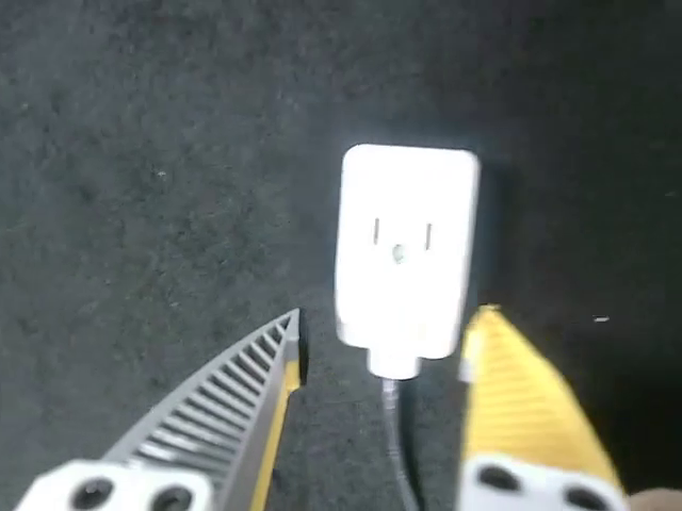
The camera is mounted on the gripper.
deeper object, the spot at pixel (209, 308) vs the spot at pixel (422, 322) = The spot at pixel (209, 308)
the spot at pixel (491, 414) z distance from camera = 9.0 centimetres
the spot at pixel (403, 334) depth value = 12.0 centimetres
